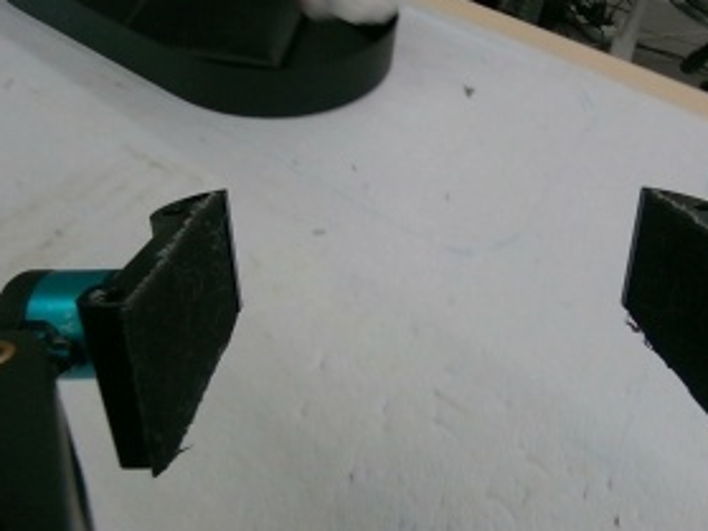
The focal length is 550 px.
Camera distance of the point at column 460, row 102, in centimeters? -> 32.2 cm
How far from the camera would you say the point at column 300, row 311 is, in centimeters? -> 22.1 cm
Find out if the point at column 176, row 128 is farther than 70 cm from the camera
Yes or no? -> no
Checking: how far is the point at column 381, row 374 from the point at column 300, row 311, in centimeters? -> 4.2 cm
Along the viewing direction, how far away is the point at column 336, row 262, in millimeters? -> 238 mm
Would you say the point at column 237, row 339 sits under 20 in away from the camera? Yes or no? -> yes
